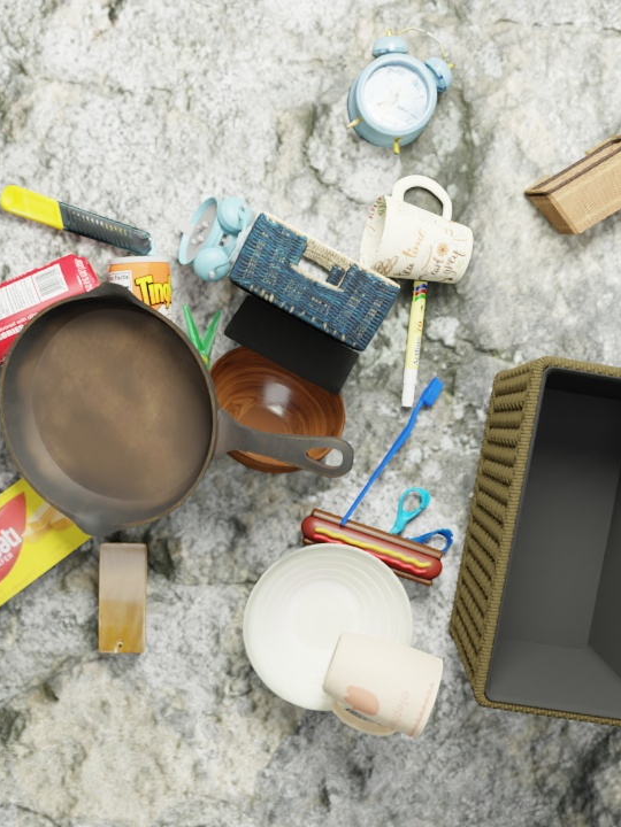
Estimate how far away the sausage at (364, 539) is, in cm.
111.1
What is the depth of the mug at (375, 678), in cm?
105.8
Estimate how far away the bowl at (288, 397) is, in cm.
107.9
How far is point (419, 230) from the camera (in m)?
1.05
